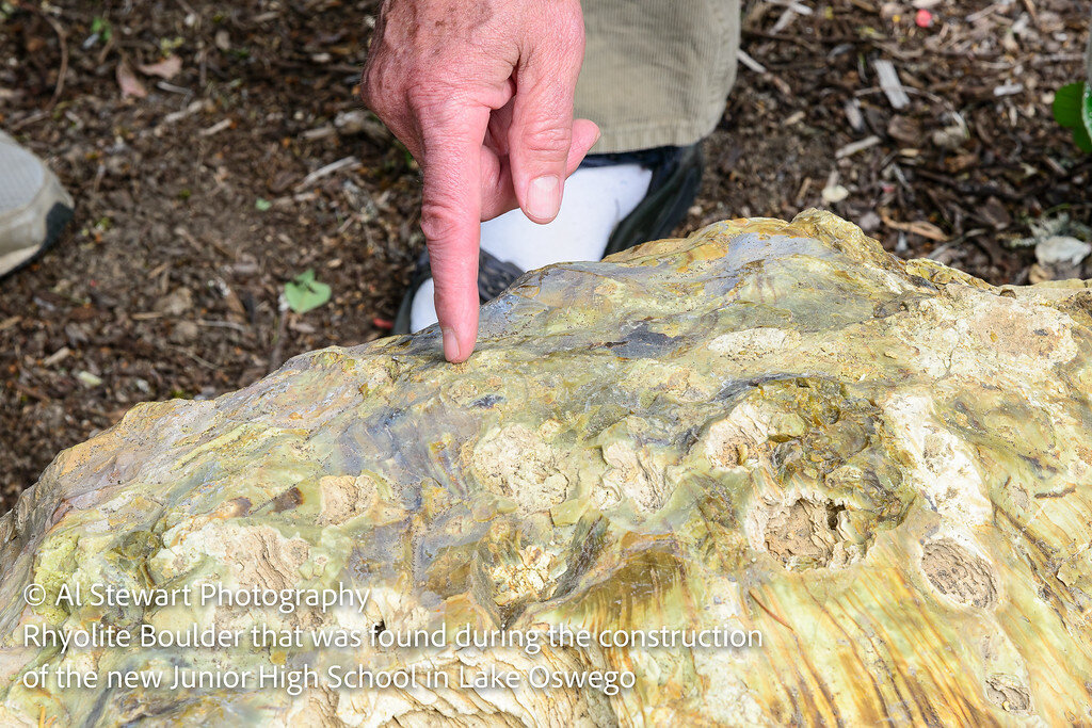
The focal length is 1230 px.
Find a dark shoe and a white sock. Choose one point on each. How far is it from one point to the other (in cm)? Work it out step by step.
Dark shoe: pixel (625, 236), depth ≈ 57.4 cm
White sock: pixel (562, 233), depth ≈ 55.4 cm
Gap across the image ≈ 2.9 cm
Depth gap = 57.4 - 55.4 = 2.0 cm
Total distance = √(gap across the image² + depth gap²) = √(2.9² + 2.0²) = 3.5 cm
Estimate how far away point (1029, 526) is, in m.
0.344
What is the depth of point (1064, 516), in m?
0.347
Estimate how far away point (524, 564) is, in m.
0.349
